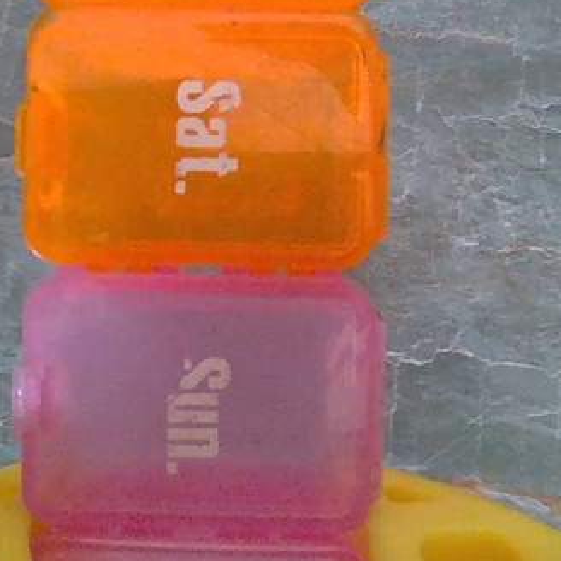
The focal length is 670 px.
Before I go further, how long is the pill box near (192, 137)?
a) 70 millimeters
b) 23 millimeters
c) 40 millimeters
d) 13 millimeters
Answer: c
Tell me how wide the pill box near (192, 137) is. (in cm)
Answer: 2.7 centimeters.
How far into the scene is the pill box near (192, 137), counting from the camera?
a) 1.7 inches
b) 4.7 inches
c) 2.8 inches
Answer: c
